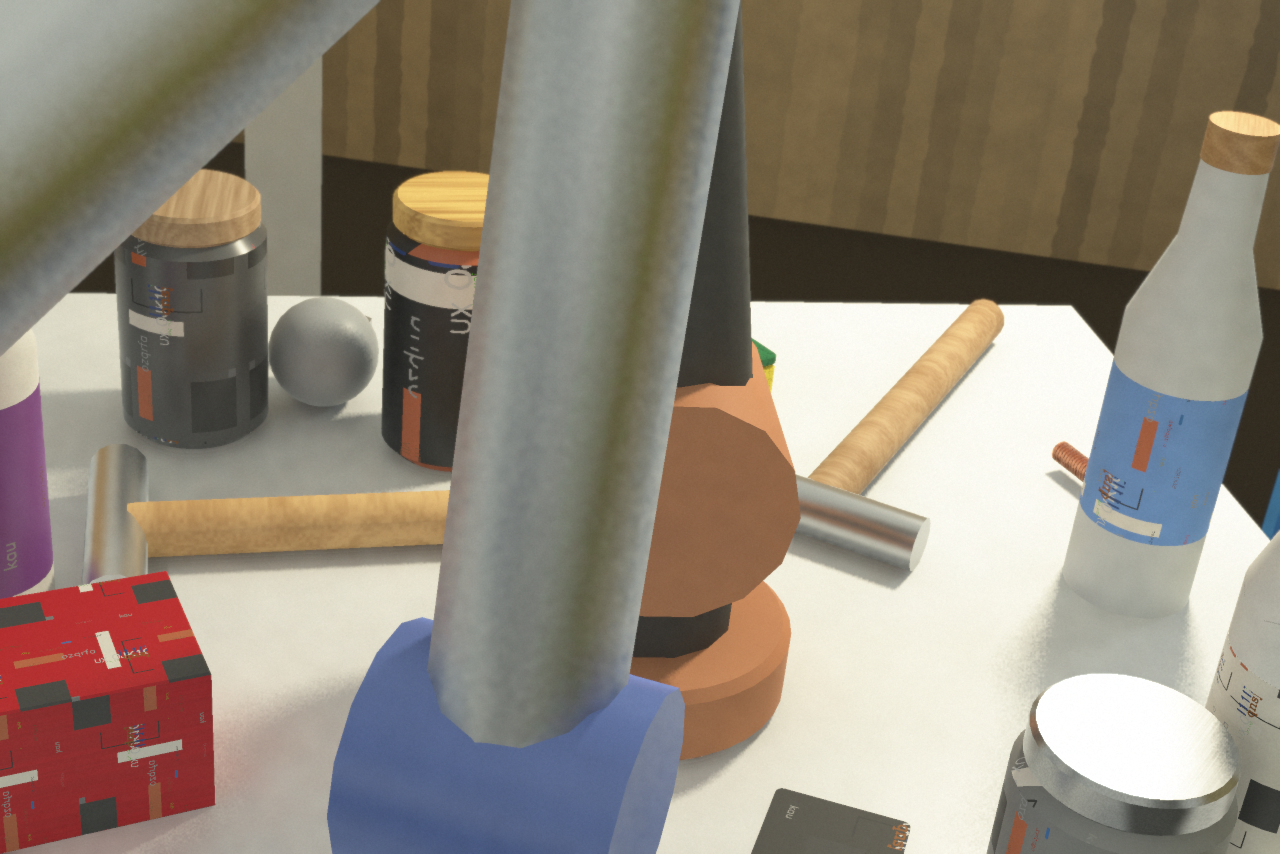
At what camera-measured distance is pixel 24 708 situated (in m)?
0.620

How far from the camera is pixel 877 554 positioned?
0.858 meters

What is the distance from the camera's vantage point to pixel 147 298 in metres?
0.858

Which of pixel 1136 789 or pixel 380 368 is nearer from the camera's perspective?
pixel 1136 789

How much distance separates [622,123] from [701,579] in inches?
10.42

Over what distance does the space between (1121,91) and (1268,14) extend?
25.5 cm

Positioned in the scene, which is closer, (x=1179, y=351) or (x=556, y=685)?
(x=556, y=685)

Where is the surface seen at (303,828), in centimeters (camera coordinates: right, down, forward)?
(-12.4, 14.8, 67.0)

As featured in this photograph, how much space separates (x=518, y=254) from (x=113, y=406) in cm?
51.1

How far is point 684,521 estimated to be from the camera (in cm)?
67.6

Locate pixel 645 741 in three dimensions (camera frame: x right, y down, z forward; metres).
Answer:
(0.002, 0.090, 0.521)

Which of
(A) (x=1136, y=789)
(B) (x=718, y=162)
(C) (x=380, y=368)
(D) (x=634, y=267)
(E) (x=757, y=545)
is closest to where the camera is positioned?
(D) (x=634, y=267)

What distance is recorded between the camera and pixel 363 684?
0.534 m

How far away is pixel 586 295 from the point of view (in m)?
0.477

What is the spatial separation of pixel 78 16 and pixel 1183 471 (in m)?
0.577

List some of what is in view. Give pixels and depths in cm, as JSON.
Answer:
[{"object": "hammer", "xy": [881, 440], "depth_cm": 92.6}, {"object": "bottle", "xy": [1176, 389], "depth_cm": 78.9}]

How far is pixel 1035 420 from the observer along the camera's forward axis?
1011mm

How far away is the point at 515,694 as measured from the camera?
51.4cm
